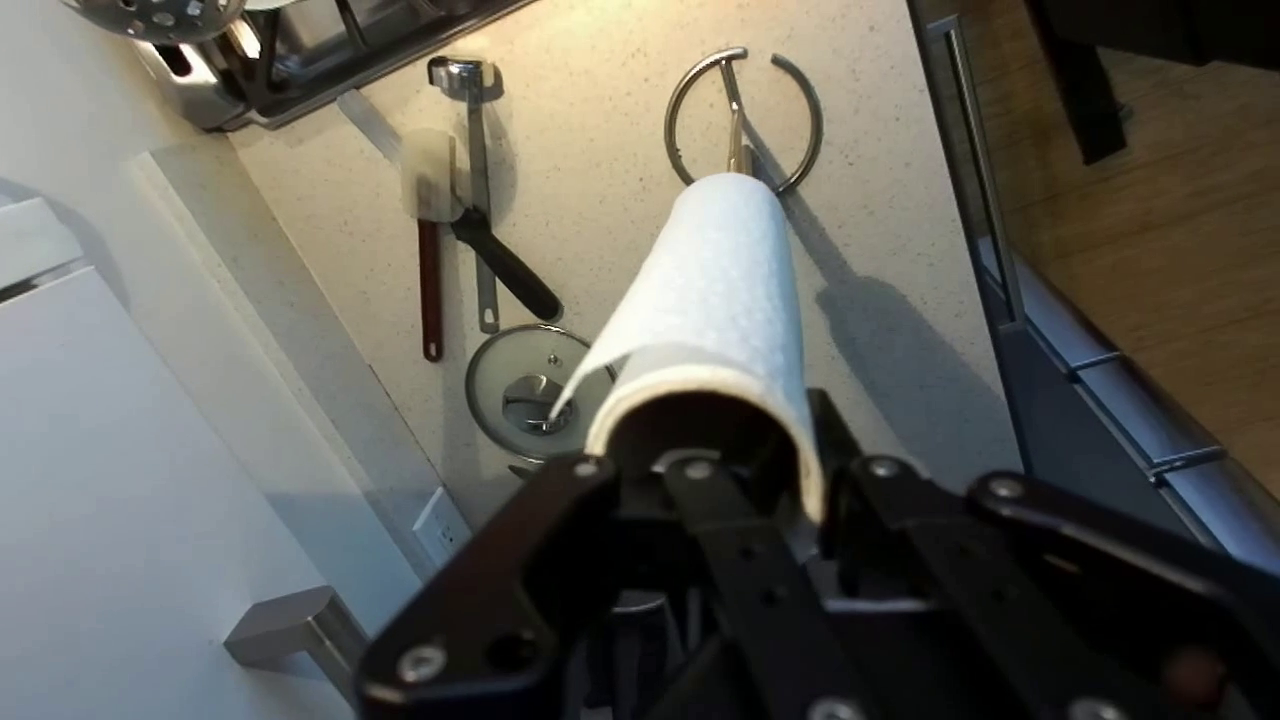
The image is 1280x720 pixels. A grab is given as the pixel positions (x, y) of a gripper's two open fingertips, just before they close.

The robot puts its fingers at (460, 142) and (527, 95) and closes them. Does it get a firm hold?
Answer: No

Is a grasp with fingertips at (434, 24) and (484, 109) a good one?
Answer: No

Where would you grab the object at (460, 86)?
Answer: [[447, 114], [485, 40]]

